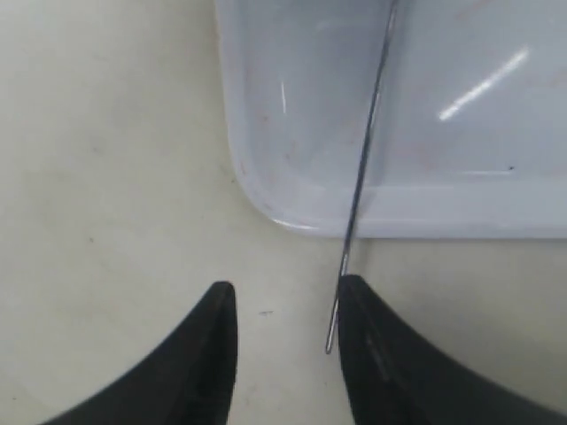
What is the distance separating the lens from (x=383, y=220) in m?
0.145

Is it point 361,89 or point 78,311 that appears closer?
point 361,89

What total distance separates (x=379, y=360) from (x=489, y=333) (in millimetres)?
105

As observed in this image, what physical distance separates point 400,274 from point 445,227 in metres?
0.027

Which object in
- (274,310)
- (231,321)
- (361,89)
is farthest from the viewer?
(274,310)

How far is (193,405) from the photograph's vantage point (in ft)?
0.232

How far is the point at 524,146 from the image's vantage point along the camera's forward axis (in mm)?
138

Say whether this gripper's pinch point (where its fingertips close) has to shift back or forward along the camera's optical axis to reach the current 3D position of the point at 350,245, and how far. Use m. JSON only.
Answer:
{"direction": "forward", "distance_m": 0.039}

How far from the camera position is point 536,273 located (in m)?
0.151

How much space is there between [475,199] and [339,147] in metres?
0.047

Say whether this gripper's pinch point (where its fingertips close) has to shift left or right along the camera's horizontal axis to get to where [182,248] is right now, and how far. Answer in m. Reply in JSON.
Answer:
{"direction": "left", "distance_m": 0.041}

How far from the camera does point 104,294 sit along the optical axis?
0.607 feet

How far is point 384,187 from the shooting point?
14.7 cm

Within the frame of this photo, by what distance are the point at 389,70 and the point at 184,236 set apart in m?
0.096

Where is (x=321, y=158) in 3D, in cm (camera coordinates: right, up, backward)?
(1.3, 1.2, -14.9)

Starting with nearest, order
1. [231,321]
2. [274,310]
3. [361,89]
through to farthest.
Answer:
[231,321]
[361,89]
[274,310]

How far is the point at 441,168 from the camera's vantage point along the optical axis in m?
0.144

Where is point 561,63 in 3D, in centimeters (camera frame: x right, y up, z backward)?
(8.2, 3.9, -12.9)

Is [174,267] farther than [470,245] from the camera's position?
Yes

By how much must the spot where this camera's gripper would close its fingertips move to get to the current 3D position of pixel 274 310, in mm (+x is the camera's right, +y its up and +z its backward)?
(-5, -12, -53)

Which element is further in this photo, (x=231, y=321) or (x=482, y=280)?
(x=482, y=280)

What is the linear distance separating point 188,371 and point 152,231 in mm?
104

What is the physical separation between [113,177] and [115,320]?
6.5cm

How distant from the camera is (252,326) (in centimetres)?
17.8

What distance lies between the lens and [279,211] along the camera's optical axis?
15.0 cm

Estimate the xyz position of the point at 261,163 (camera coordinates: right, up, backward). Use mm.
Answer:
(-7, 11, -149)

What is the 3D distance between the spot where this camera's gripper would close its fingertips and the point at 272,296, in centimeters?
5.2
